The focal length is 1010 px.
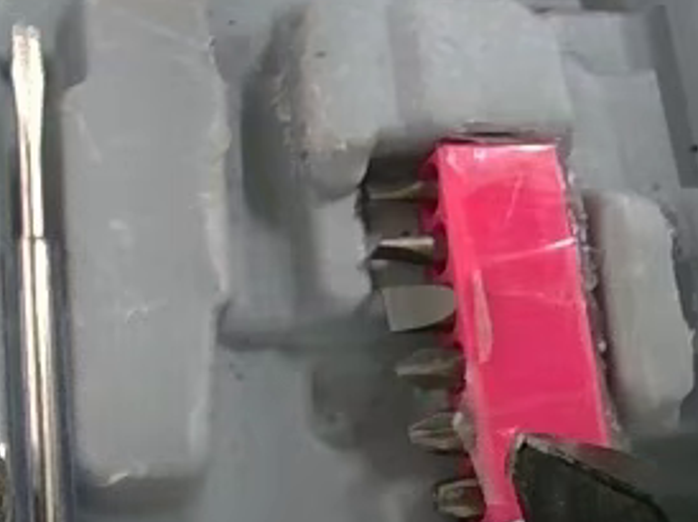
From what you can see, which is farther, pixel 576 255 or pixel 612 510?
pixel 576 255

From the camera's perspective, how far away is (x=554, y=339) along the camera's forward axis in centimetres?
12.4

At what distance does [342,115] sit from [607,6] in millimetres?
53

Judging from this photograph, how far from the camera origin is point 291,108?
13.0cm

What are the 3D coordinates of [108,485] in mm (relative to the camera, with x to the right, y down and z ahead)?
(-26, 24, 104)

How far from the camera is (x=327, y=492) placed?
12.3 centimetres

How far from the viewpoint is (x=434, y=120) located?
0.418ft

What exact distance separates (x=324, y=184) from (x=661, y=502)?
0.196 feet

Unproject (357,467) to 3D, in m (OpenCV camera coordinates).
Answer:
(0.001, 0.026, 0.125)

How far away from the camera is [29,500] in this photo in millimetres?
103

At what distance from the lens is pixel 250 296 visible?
12.6 centimetres

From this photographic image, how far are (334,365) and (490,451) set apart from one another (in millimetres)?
23

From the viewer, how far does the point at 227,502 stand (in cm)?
12.0

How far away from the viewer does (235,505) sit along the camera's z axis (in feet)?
0.394

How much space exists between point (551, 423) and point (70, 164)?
0.064m

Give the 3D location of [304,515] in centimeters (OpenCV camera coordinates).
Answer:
(-0.5, 3.2, 12.2)

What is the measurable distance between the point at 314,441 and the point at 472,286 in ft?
0.088

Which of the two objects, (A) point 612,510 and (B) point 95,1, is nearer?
(A) point 612,510

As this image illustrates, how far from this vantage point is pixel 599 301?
0.424 feet

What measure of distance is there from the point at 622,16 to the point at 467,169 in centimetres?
4.1
